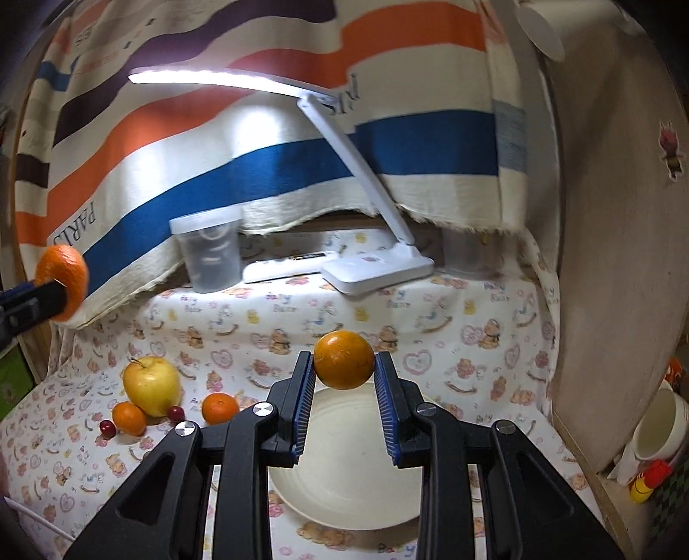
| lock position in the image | not found |
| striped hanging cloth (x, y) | (280,163) |
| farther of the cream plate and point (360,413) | point (360,413) |
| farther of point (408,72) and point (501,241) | point (501,241) |
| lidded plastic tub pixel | (211,254) |
